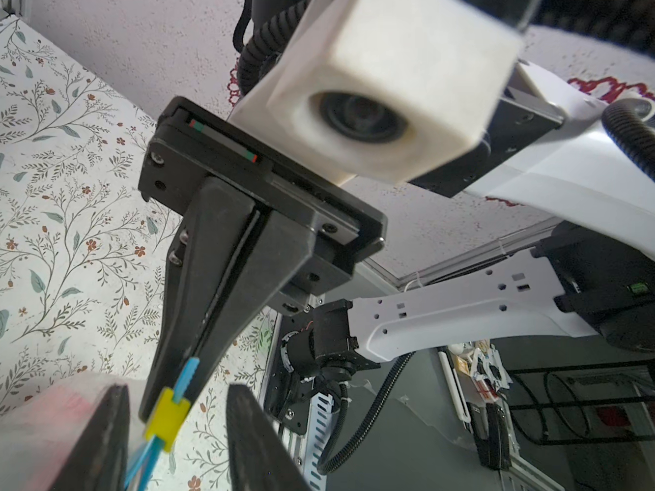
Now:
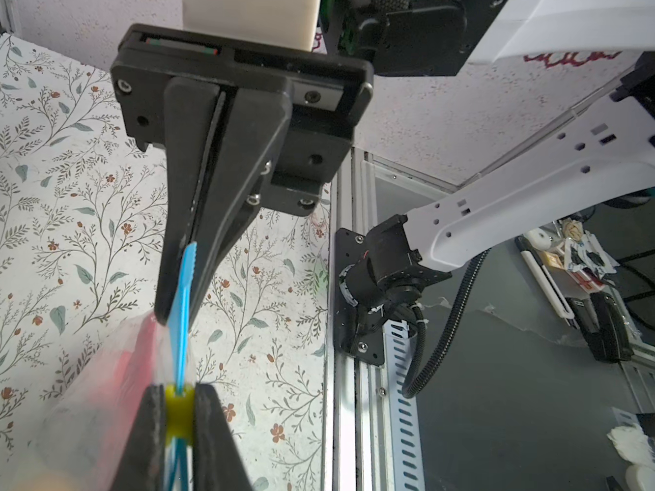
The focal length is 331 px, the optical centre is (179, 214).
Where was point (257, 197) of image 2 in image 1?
moved
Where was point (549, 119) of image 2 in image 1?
[479, 243]
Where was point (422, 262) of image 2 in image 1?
[358, 349]
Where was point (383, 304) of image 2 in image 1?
[315, 376]
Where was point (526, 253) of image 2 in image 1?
[442, 354]
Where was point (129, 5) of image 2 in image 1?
[144, 29]
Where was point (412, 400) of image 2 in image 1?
[324, 477]
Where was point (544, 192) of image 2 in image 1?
[469, 316]
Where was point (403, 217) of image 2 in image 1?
[349, 304]
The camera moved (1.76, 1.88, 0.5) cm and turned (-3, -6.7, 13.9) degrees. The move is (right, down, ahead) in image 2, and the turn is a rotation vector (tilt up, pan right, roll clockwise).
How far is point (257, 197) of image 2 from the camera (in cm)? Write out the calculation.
Same point in image 1: it moved, so can't triangulate
Estimated depth ≈ 14.5 cm
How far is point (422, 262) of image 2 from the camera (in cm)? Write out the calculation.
Same point in image 1: (358, 349)
Lens distortion: small, but non-square pixels can throw off triangulation
Estimated depth ≈ 37.0 cm
